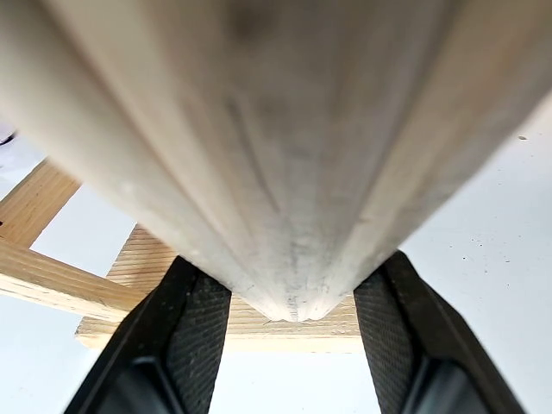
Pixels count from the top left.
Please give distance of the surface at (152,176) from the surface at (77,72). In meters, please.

0.016 m

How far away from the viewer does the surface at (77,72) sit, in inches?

1.2 in

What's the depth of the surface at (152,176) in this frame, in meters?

0.043 m

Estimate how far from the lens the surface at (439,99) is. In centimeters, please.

3.4 cm

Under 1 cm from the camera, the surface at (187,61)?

No

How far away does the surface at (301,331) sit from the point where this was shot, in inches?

5.6 in

